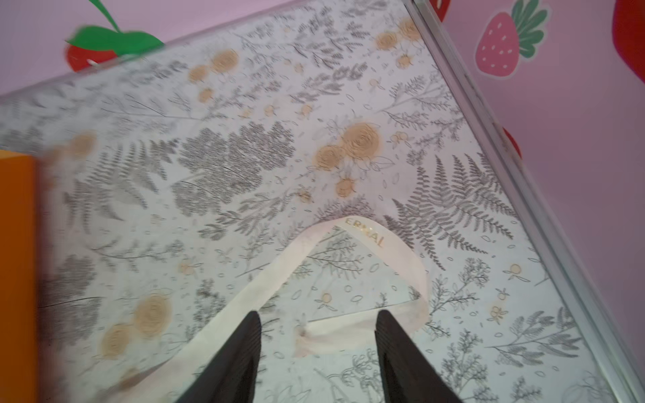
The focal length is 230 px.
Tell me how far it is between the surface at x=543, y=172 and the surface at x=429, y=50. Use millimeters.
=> 187 mm.
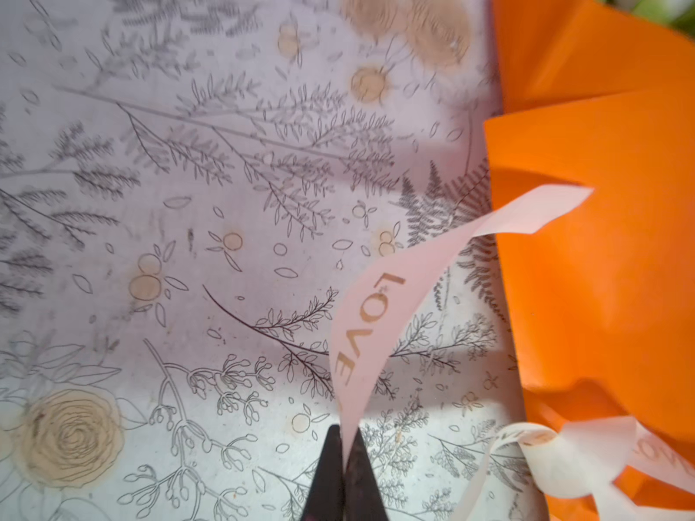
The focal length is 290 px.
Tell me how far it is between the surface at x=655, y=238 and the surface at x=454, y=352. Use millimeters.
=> 108 mm.
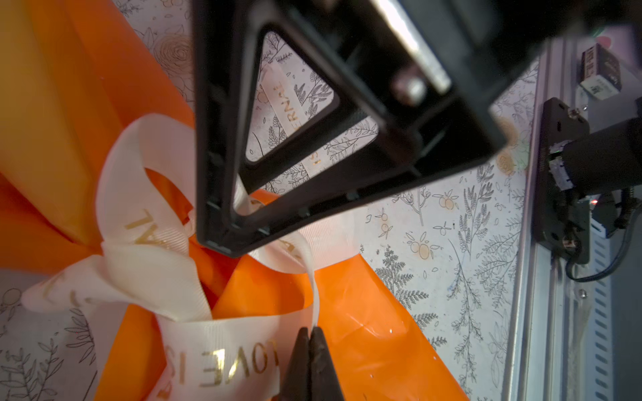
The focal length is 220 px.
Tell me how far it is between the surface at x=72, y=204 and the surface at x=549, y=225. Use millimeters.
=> 391 mm.
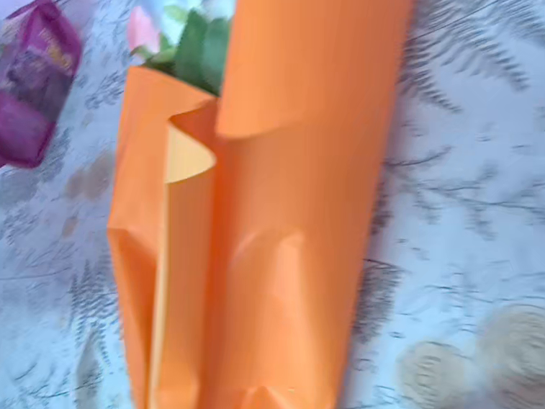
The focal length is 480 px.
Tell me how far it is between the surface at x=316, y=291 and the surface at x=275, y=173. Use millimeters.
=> 51 mm.
